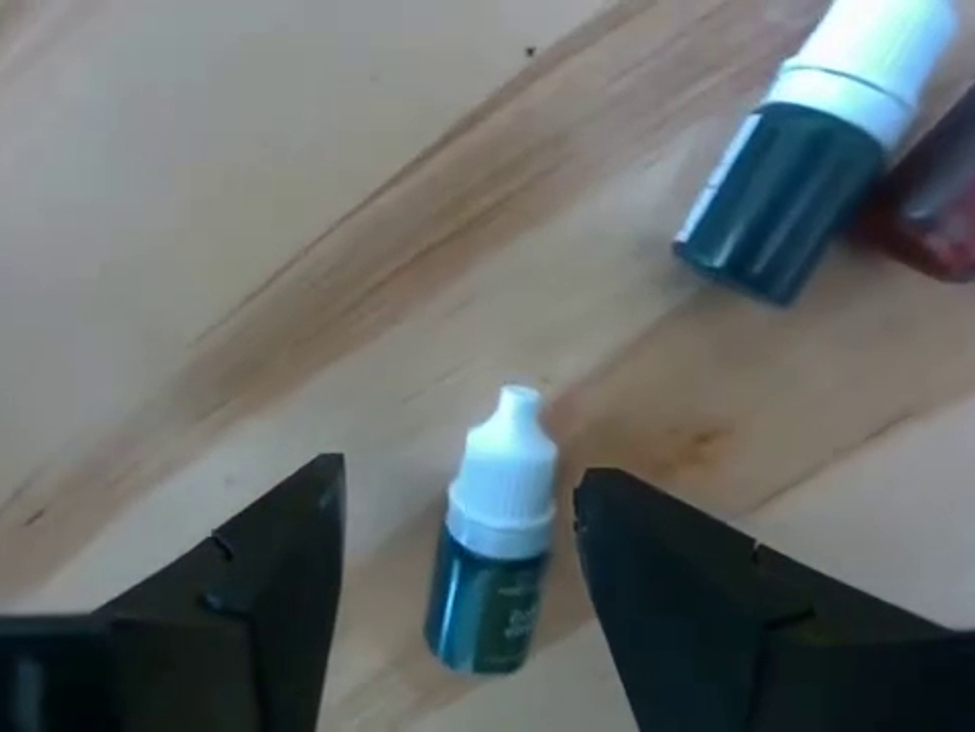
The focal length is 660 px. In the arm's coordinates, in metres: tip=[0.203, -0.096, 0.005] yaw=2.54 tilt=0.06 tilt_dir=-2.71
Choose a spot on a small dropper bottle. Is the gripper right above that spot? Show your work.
Small dropper bottle: at (488, 547)
Spot straight below the gripper: (468, 487)
Offset right in the image ≈ 0.002 m
Offset up in the image ≈ -0.007 m
Image right, in the arm's axes = (cos(yaw), sin(yaw)) = (cos(2.54), sin(2.54)) = (-0.824, 0.566)
Image up, in the arm's axes = (-sin(yaw), cos(yaw)) = (-0.566, -0.824)
Move = offset right * image right + offset up * image up = 0.002 * (-0.824, 0.566) + (-0.007) * (-0.566, -0.824) = (0.002, 0.007) m
New position = tip + move = (0.203, -0.096) + (0.002, 0.007) = (0.205, -0.089) m
Distance to move = sqrt(0.002^2 + 0.007^2) = 0.007 m
Lined up (within 0.02 m)? 0.007 < 0.02, so yes
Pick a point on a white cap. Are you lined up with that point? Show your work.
White cap: at (862, 55)
Spot straight below the gripper: (468, 487)
Offset right in the image ≈ 0.047 m
Offset up in the image ≈ 0.064 m
Image right, in the arm's axes = (cos(yaw), sin(yaw)) = (cos(2.54), sin(2.54)) = (-0.824, 0.566)
Image up, in the arm's axes = (-sin(yaw), cos(yaw)) = (-0.566, -0.824)
Move = offset right * image right + offset up * image up = 0.047 * (-0.824, 0.566) + 0.064 * (-0.566, -0.824) = (-0.075, -0.026) m
New position = tip + move = (0.203, -0.096) + (-0.075, -0.026) = (0.128, -0.122) m
Distance to move = sqrt((-0.075)^2 + (-0.026)^2) = 0.079 m
Lined up (within 0.02 m)? 0.079 >= 0.02, so no
